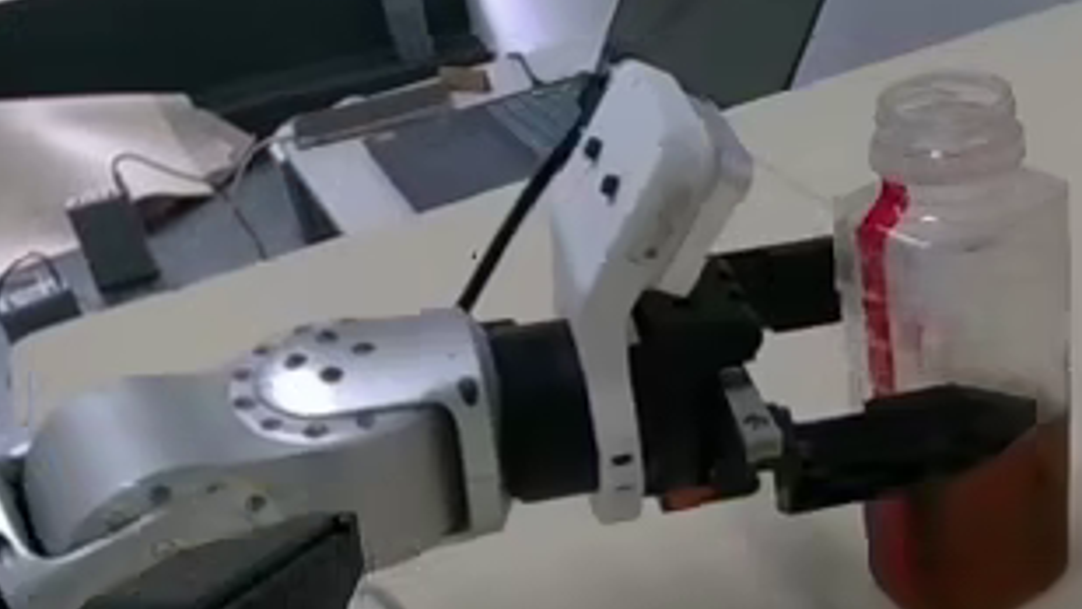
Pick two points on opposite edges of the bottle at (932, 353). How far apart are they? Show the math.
True span ≈ 5.9 cm
Edges: (852, 353), (1066, 353)
Span in the image = 1066 − 852 = 214 px
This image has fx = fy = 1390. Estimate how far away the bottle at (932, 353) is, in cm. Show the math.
Depth = focal length × true span / span in the image = 1390 × 5.9 / 214 = 38.3 cm
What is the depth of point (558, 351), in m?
0.359
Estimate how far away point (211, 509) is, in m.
0.325
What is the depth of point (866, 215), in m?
0.367
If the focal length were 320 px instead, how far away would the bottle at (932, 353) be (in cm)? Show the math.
Depth = focal length × true span / span in the image = 320 × 5.9 / 214 = 8.8 cm
